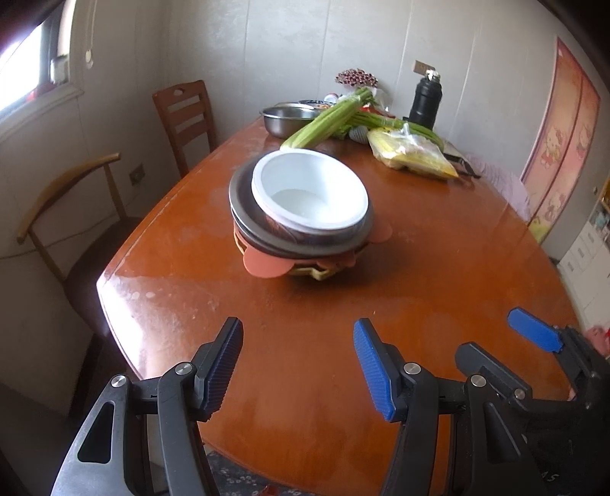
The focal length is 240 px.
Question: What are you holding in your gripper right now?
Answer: Nothing; the gripper is empty

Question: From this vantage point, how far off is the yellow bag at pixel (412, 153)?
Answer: 431 millimetres.

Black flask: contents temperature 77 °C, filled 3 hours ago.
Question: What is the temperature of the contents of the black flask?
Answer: 77 °C

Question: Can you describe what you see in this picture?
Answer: I see a glossy reddish-brown wooden table with a white bowl stacked on darker dishes, some green stalks, a yellow bag and a black flask, with wooden chairs beside it and gripper jaws in the foreground.

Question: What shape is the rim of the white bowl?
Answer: Round

